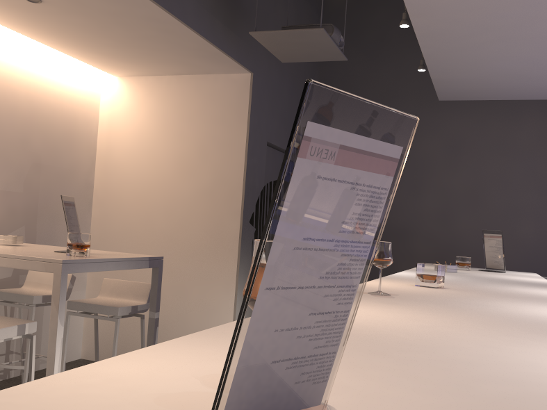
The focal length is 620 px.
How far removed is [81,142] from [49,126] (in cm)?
45

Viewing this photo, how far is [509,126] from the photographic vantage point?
6.38m

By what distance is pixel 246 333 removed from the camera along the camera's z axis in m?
0.53

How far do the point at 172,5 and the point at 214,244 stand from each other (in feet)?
6.83

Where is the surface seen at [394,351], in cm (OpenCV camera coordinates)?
(22, 27, 115)

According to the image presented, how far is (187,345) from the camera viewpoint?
1049 millimetres

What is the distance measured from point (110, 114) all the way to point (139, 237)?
1170 millimetres

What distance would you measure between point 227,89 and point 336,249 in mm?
4782

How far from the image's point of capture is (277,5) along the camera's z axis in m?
5.64

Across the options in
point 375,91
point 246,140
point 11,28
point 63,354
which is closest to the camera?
point 63,354

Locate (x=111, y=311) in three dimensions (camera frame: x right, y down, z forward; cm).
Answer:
(-103, 68, 386)

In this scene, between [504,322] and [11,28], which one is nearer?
[504,322]

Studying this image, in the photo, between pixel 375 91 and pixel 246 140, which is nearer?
pixel 246 140

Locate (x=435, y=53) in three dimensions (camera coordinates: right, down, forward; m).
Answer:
(1.11, -1.04, 4.31)

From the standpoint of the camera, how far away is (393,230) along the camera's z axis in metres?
6.69

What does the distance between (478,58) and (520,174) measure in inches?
91.3

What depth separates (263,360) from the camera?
1.84ft

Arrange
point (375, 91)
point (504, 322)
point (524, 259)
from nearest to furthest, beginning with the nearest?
1. point (504, 322)
2. point (524, 259)
3. point (375, 91)

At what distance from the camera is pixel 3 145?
14.9ft

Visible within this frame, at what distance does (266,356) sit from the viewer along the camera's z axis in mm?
564

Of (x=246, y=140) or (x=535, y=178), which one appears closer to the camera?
(x=246, y=140)

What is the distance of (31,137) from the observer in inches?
190

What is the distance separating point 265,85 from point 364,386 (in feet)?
15.7
